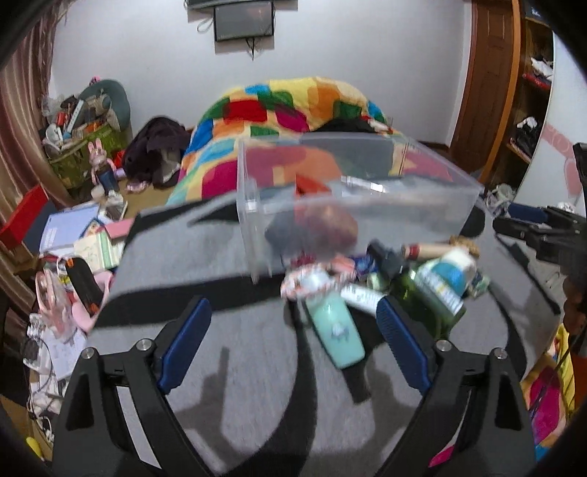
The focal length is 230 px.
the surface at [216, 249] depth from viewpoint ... 216 mm
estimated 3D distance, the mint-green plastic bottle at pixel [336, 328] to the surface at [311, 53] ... 1818 mm
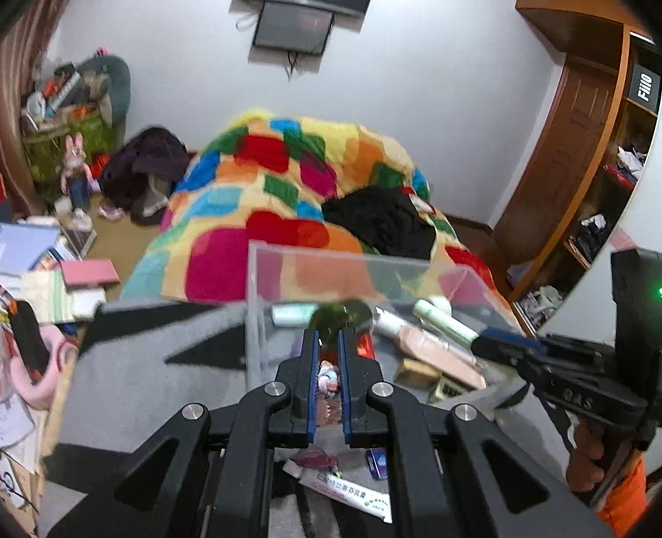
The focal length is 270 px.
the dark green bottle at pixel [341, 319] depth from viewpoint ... 205 mm
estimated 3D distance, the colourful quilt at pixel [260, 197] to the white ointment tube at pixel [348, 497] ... 584 mm
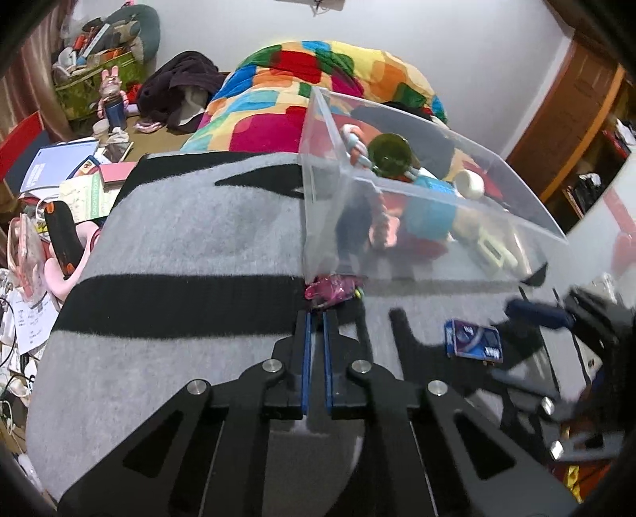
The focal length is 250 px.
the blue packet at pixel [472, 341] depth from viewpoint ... 132 mm
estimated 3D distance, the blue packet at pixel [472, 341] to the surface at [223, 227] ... 181 mm
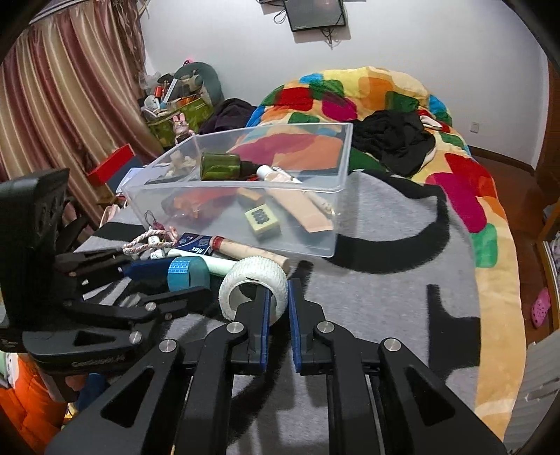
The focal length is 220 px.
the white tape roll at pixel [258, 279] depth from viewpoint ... 115 mm
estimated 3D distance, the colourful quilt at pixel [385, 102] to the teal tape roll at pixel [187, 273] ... 861 mm
